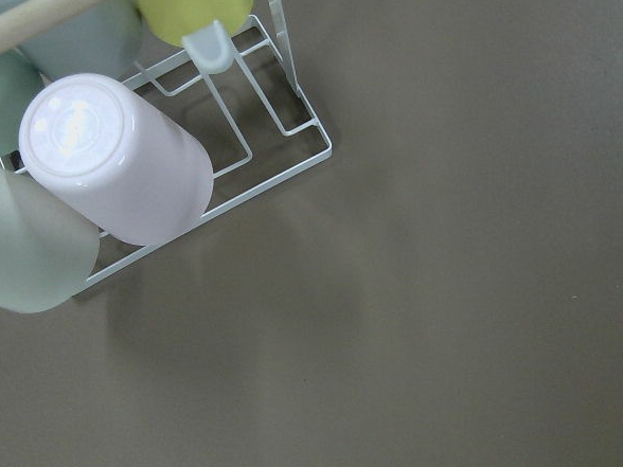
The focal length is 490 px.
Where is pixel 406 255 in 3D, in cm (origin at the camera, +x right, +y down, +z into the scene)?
(6.9, 1.6, 35.9)

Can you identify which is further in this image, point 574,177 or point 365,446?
point 574,177

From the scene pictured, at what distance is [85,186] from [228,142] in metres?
0.18

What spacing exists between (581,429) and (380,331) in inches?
5.83

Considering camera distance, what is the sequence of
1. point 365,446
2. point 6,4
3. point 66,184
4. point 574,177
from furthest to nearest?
point 574,177, point 365,446, point 6,4, point 66,184

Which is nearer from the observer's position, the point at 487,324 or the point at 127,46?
the point at 127,46

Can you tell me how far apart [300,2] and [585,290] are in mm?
313

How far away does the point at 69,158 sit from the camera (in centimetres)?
21.3

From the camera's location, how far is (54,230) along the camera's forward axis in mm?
253

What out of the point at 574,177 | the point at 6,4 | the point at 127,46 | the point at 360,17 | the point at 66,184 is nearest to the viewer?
the point at 66,184

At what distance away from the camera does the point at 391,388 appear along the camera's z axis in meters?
0.34

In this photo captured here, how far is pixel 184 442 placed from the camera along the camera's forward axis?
341 mm

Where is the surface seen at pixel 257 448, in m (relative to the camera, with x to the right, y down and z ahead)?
(-0.037, 0.148, 0.338)

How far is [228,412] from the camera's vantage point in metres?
0.34

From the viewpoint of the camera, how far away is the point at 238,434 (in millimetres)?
340

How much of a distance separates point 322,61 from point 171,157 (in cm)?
19.7

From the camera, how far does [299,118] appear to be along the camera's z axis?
0.39 meters

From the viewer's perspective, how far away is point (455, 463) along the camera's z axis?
0.33m

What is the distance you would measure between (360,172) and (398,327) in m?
0.12

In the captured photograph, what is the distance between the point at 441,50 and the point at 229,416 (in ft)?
1.05

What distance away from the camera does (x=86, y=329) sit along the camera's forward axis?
0.36 m

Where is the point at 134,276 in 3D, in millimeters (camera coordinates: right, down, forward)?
(-132, 32, 368)

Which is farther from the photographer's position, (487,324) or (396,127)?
(396,127)
